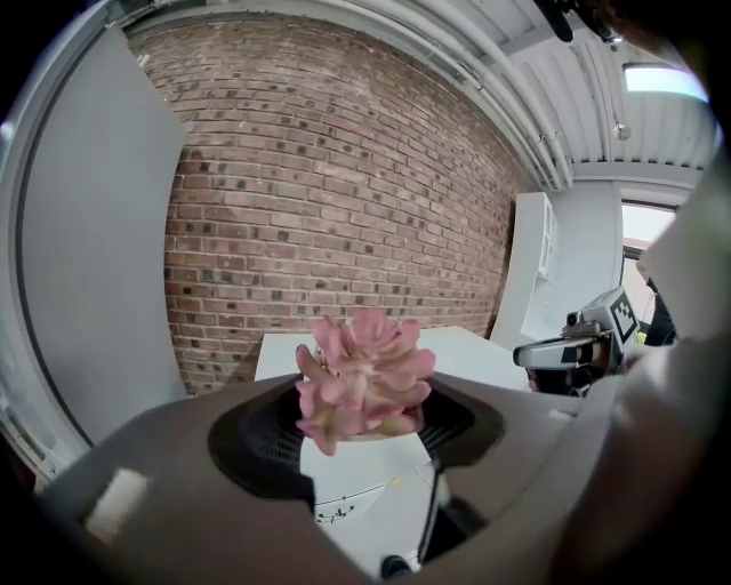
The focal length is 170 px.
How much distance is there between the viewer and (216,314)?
1.841ft

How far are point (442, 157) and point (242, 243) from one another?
1126mm

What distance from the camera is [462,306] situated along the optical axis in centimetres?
114.6

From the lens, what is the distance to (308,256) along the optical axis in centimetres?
66.5

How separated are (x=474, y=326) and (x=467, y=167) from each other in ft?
3.991

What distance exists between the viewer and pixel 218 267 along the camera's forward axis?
534 millimetres

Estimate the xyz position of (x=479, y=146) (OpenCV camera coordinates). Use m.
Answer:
(0.870, -1.071, 0.916)

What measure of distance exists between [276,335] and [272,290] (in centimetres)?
19.1

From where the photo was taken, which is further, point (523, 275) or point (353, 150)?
point (523, 275)

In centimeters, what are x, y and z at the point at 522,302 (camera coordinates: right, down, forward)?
(130.7, 10.0, 111.1)

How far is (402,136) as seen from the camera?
69.1cm

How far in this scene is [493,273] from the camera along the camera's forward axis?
4.129 feet

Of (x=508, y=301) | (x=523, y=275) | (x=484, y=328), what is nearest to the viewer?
(x=523, y=275)

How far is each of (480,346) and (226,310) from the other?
126.0cm

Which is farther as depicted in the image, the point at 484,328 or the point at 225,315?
the point at 484,328

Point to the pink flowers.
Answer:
(363, 376)

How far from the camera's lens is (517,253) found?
3.832 ft

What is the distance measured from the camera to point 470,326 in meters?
1.261
